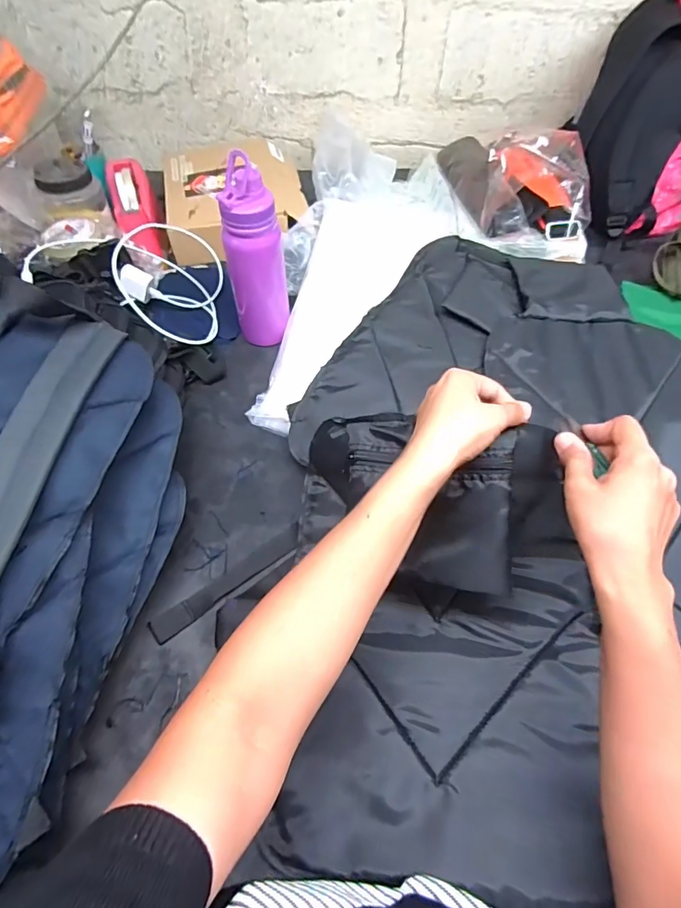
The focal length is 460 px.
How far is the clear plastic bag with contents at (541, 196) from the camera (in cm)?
74.0
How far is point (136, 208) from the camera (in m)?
0.769
